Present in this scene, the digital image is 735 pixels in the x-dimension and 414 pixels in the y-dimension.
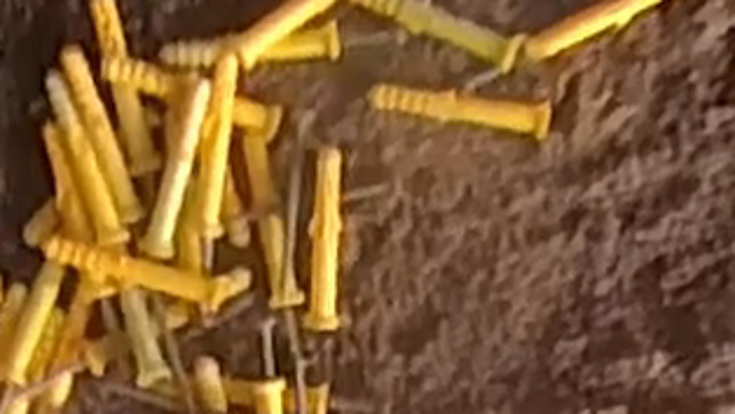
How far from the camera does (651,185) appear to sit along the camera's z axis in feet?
1.78

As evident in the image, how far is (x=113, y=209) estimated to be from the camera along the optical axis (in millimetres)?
540

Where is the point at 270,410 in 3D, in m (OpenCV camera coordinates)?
(-0.030, 0.063, 0.533)

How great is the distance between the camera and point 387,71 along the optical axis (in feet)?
1.79

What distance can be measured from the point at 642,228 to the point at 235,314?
131mm

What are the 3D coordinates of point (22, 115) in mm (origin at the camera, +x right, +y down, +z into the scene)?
(-109, -29, 550)

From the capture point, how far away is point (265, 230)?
21.46 inches

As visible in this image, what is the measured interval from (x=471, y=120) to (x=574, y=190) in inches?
1.57

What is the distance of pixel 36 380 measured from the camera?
0.54 m

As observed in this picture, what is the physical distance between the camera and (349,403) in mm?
542

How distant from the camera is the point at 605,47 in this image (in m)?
0.54

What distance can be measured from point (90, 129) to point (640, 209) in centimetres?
17.4

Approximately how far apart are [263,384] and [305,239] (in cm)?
4.7

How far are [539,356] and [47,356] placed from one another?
0.15 metres

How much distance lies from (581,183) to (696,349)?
0.06 m

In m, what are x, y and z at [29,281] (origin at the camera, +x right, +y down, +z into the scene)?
(-0.105, 0.023, 0.543)

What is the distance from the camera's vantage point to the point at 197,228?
538mm

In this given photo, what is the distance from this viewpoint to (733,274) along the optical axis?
0.54 meters
